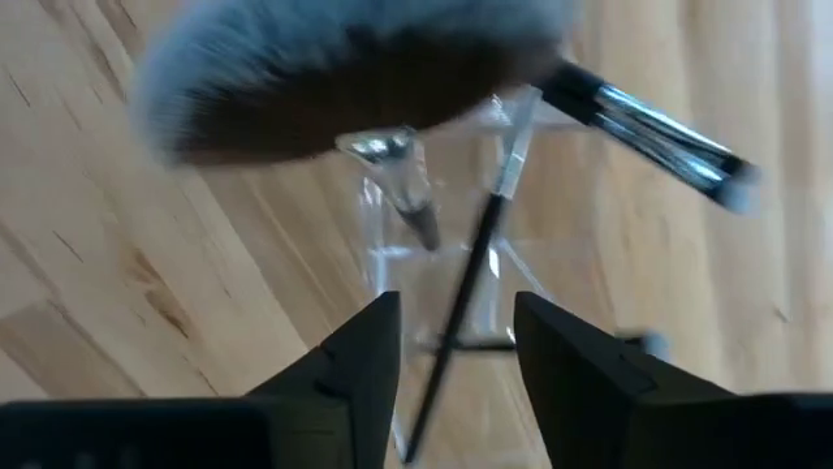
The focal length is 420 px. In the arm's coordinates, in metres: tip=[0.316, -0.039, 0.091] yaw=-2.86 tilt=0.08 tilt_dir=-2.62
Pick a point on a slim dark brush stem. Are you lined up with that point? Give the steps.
Slim dark brush stem: pixel (490, 219)
Where the gripper would land: (429, 204)
Error right in the image ≈ 0.031 m
Error up in the image ≈ -0.009 m
Image right, in the arm's axes = (cos(yaw), sin(yaw)) = (cos(-2.86), sin(-2.86)) = (-0.961, -0.278)
Image up, in the arm's axes = (-sin(yaw), cos(yaw)) = (0.278, -0.961)
Move = error right × image right + error up × image up = 0.031 × (-0.961, -0.278) + (-0.009) × (0.278, -0.961) = (-0.032, 0.000) m
New position = tip + move = (0.316, -0.039) + (-0.032, 0.000) = (0.284, -0.039) m
Distance to move = √((-0.032)² + 0.000²) = 0.032 m
Lined up (within 0.02 m)? 0.032 ≥ 0.02, so no
